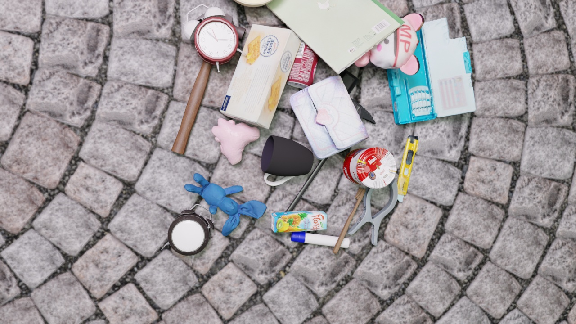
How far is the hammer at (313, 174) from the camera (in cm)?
95.1
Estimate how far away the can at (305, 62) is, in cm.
91.9
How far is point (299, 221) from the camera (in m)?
0.912
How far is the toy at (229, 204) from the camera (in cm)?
90.2
